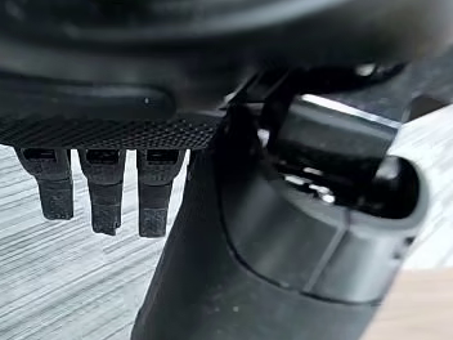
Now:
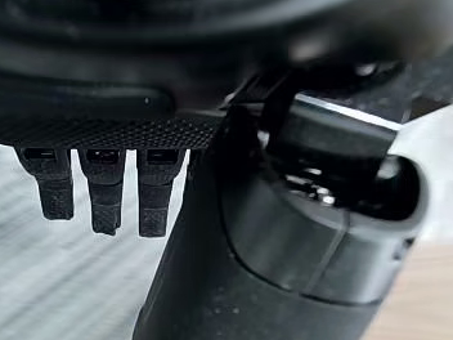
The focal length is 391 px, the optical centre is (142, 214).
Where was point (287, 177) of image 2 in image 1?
on the gripper
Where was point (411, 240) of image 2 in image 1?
on the gripper
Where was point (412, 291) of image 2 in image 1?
[447, 312]
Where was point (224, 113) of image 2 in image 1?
on the gripper
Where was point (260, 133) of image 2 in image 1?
on the gripper
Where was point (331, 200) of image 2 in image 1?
on the gripper
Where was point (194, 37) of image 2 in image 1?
on the gripper
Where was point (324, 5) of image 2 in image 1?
on the gripper
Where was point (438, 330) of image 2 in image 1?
out of view
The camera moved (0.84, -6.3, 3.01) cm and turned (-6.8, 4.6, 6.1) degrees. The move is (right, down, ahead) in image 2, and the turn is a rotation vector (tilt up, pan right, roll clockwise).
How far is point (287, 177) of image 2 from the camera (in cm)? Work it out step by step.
In image 1: it moves with the camera, so can't triangulate
Depth by eye ≈ 6.2 cm
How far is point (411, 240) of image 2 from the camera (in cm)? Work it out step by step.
In image 1: it moves with the camera, so can't triangulate
Depth by eye ≈ 5.5 cm
